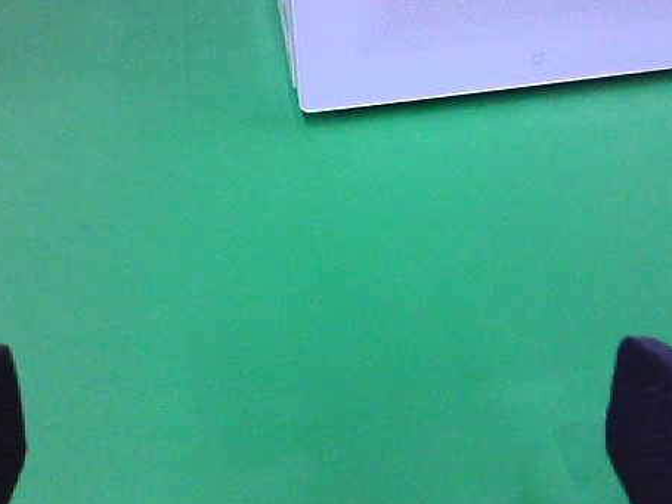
> Say the depth of point (300,117).
Around 537 millimetres.
> Depth of point (315,280) from the viewer?
Around 443 millimetres.
> If I'm looking through this camera, how far away is point (460,18)?
Around 476 millimetres.
> So how far away from us is point (395,376) in this picture?
Around 401 millimetres.
> which is deeper point (117,324) or point (440,90)
Point (440,90).
> Depth estimate for point (550,300), please.
Around 428 millimetres.
